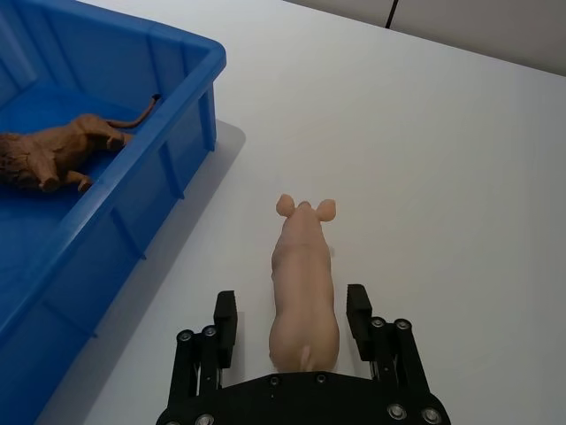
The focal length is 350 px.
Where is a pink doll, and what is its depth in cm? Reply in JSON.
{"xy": [303, 278], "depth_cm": 15.3}
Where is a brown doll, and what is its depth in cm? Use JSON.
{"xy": [62, 151], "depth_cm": 21.0}
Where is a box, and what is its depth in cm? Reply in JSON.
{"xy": [191, 51], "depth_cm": 21.3}
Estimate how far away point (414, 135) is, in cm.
29.1
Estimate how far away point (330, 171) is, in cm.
26.0
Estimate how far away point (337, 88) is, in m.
0.318
